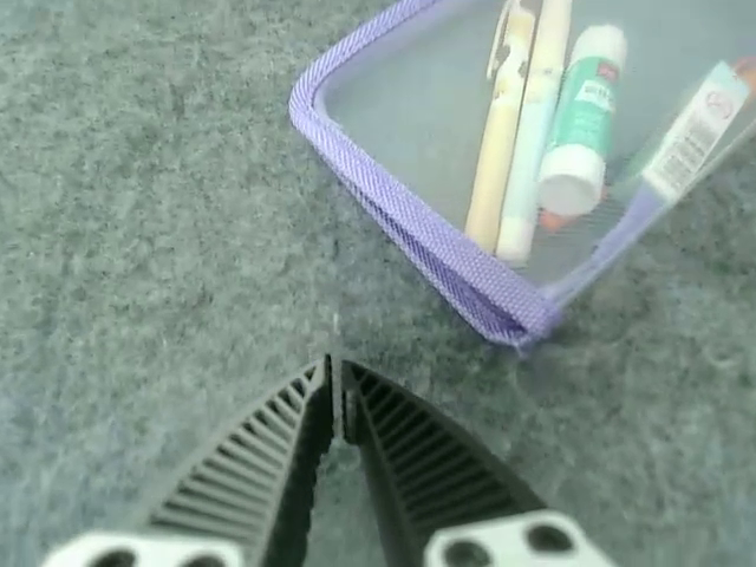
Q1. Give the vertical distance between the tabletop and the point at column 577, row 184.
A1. about 0.028 m

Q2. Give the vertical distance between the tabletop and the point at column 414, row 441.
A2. about 0.062 m

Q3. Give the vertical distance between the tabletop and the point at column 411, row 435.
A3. about 0.061 m

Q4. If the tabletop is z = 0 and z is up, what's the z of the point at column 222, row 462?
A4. about 0.066 m

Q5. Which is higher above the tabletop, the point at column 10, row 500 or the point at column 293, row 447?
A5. the point at column 293, row 447

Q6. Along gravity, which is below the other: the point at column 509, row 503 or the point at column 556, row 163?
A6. the point at column 556, row 163

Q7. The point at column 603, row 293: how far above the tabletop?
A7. about 0.000 m

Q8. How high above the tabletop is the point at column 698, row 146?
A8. about 0.028 m

